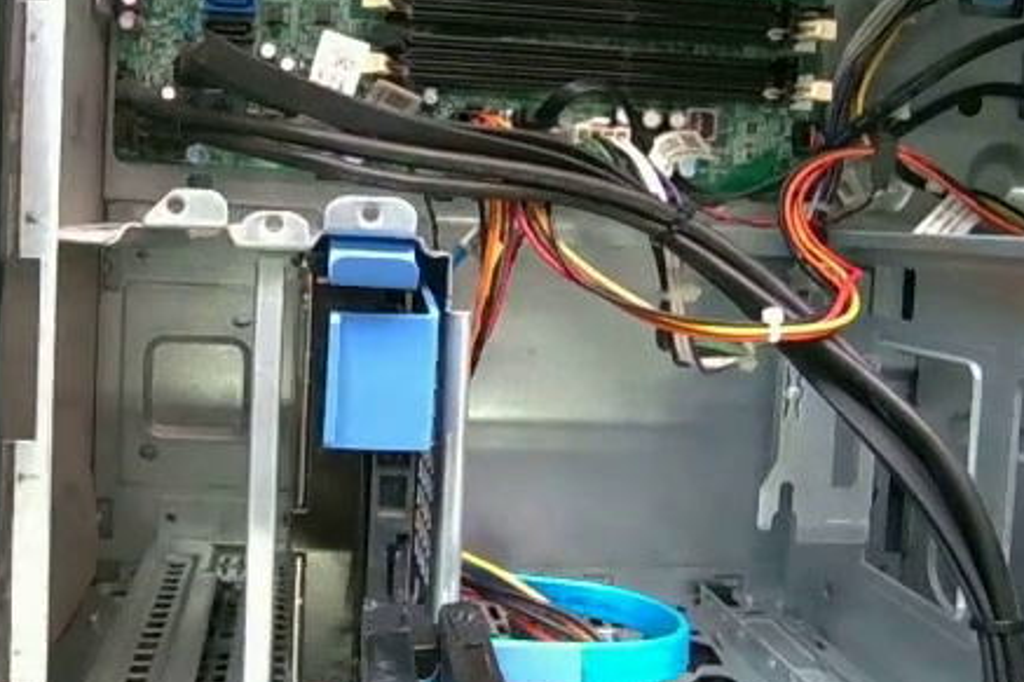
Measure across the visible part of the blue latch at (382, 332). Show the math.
Real size ≈ 4.1 cm
Endpoints: (379, 451), (386, 241)
Apparent size = √((386 - 379)² + (451 - 241)²) = 210 px
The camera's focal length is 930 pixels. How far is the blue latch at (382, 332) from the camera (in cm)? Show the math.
Distance = focal length × real size / apparent size = 930 × 4.1 / 210 = 18.2 cm
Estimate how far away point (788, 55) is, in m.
0.32
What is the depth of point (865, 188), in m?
0.32
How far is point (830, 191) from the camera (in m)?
0.32
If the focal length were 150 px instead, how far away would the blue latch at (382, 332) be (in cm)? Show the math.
Distance = focal length × real size / apparent size = 150 × 4.1 / 210 = 2.9 cm
